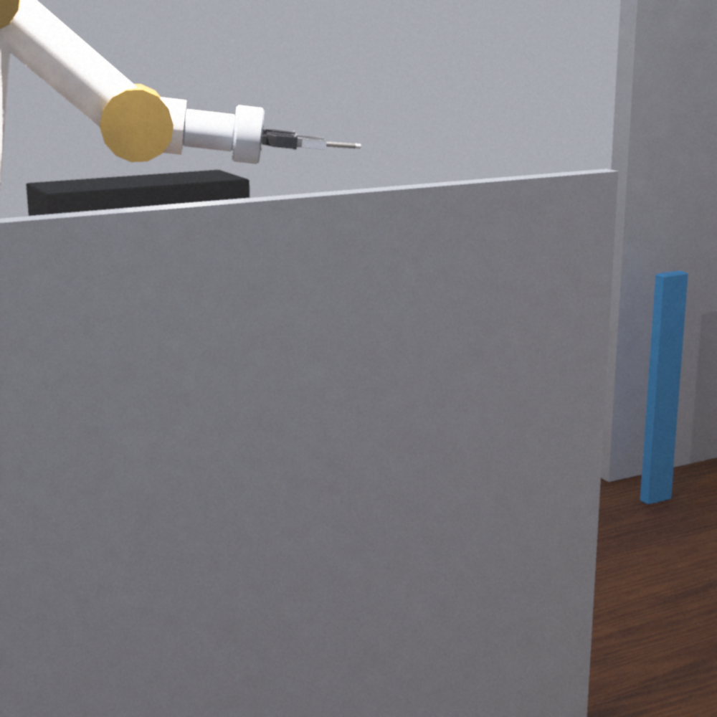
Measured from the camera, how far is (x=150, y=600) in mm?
1141

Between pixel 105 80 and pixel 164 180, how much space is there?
74.08 inches

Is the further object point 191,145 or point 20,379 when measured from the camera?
point 191,145

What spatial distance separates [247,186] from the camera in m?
3.625

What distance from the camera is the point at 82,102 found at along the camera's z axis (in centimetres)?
174.0

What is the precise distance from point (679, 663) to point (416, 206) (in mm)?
1664

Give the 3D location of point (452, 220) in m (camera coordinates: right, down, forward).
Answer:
(0.091, -0.134, 1.192)

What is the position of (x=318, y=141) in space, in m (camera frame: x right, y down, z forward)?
(-0.058, -0.318, 1.805)

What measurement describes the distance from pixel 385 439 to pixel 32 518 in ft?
1.148

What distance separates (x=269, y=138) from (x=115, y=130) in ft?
0.716

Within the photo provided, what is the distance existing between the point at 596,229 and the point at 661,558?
188.3cm

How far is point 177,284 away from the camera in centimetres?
107.5

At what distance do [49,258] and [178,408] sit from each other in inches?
7.15

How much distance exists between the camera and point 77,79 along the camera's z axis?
5.639 ft

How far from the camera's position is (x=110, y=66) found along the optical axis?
5.756ft

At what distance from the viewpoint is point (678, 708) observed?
2.357 metres

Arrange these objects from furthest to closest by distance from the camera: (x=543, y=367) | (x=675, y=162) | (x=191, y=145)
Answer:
1. (x=675, y=162)
2. (x=191, y=145)
3. (x=543, y=367)

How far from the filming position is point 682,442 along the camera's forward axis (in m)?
3.543

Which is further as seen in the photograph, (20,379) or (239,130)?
(239,130)

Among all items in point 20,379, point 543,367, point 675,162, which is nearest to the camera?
point 20,379

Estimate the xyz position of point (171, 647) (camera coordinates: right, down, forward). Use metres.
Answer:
(-0.177, 0.273, 1.164)

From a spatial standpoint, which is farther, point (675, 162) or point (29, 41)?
point (675, 162)

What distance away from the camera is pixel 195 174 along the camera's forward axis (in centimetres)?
371.3
